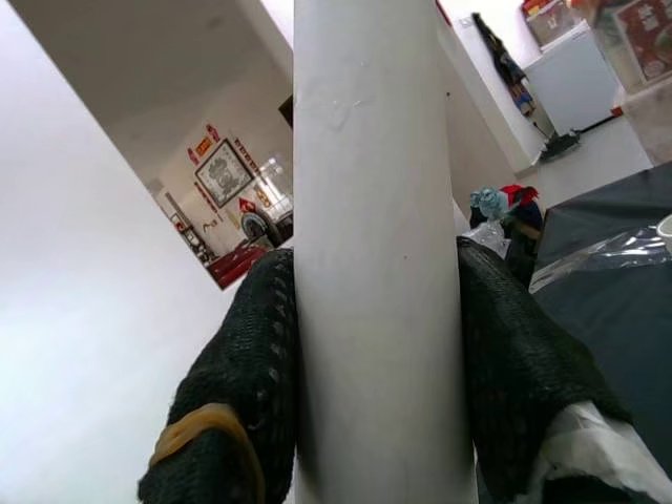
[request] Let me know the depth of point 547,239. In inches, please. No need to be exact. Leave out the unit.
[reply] 25
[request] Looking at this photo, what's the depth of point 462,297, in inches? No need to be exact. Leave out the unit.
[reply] 3
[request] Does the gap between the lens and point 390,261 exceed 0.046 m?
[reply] Yes.
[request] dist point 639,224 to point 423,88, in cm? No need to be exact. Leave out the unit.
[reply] 56
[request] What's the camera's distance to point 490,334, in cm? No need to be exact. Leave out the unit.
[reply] 7
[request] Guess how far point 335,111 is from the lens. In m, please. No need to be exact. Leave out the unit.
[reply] 0.07
